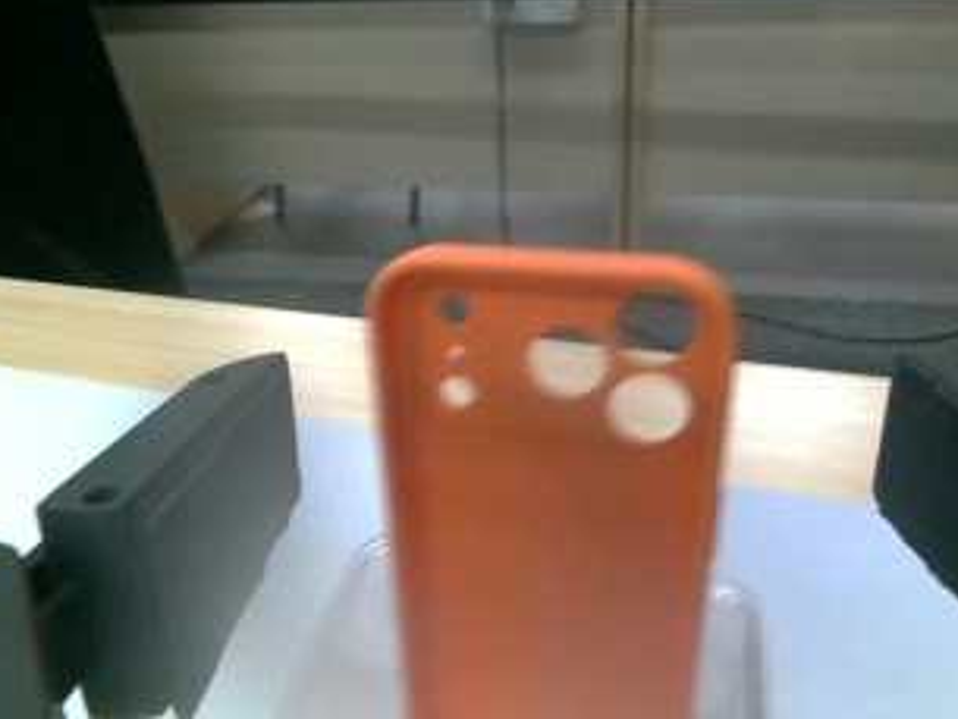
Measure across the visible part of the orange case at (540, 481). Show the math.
True size: about 7.5 cm
Opposite edges: (387, 481), (717, 481)
Apparent size = 717 - 387 = 330 px
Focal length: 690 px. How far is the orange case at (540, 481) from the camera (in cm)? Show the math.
Depth = focal length * true size / apparent size = 690 * 7.5 / 330 = 15.7 cm
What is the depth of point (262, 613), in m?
0.241
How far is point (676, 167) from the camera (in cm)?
137.4
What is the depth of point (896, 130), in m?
1.240
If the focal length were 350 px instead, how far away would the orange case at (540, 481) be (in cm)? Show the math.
Depth = focal length * true size / apparent size = 350 * 7.5 / 330 = 8.0 cm
